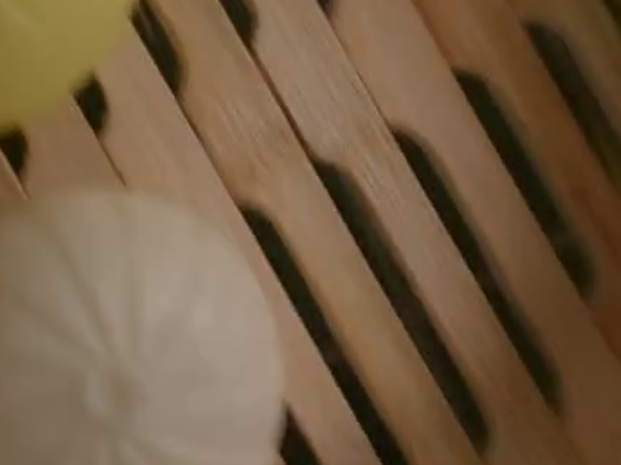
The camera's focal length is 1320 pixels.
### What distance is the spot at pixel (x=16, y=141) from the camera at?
0.205 meters

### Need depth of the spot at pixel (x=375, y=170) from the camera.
0.217 meters

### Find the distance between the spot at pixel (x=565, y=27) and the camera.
0.230 meters

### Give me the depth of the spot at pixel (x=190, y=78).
0.212 meters

